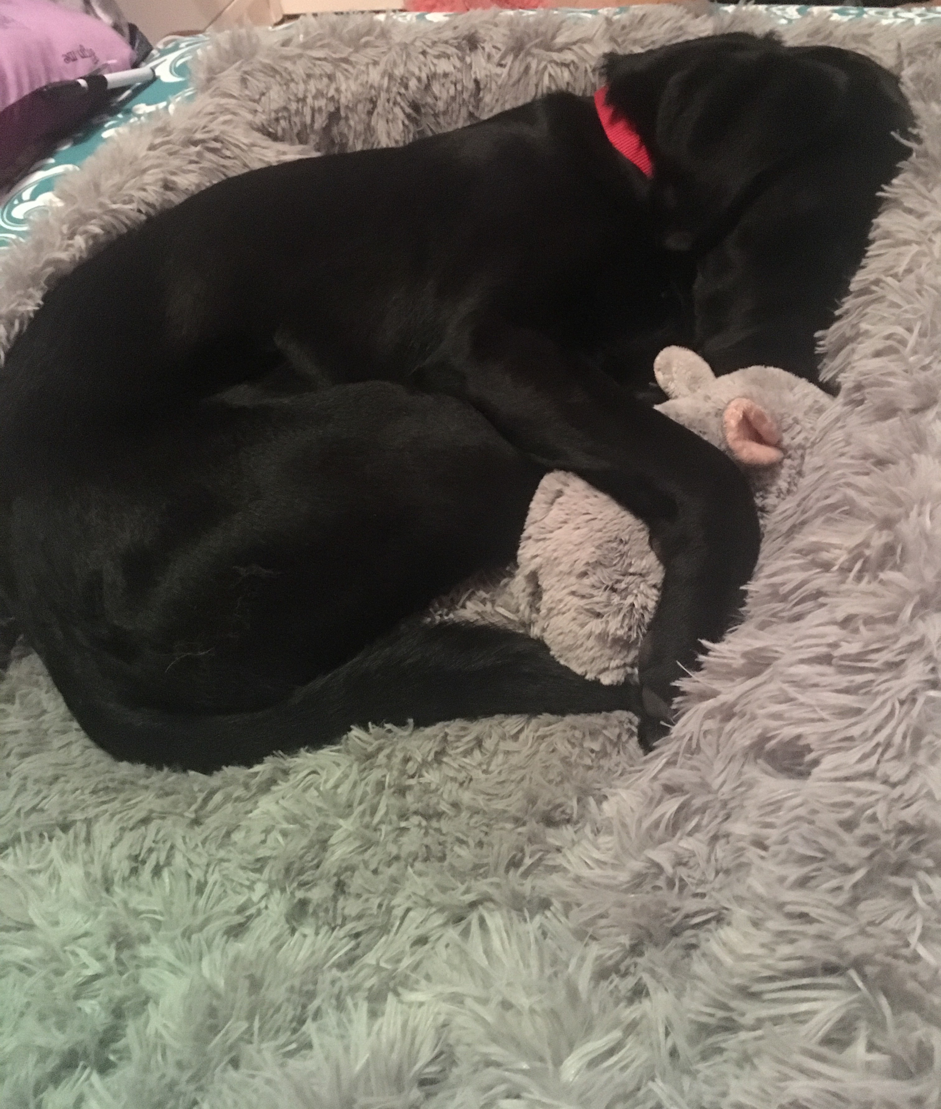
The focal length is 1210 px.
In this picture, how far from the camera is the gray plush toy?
819 mm
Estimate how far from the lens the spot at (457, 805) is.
789 mm
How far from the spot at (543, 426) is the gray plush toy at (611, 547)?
131 mm
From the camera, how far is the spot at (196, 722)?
838 mm
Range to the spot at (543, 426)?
905 mm
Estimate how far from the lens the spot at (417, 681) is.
828 mm
